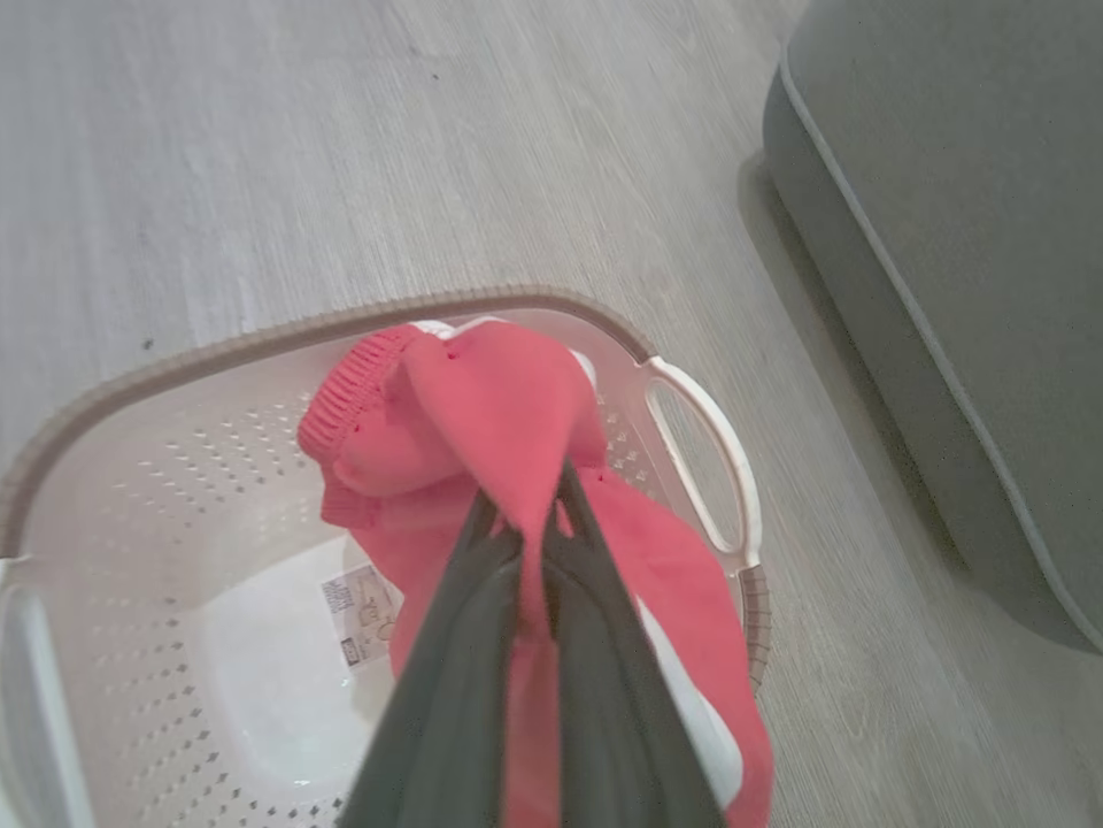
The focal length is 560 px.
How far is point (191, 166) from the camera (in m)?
0.427
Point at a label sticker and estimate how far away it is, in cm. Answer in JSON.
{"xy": [357, 604], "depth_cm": 35.0}
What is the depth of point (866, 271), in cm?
46.6
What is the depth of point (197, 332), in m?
0.387
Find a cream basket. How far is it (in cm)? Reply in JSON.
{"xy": [276, 339], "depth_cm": 24.0}
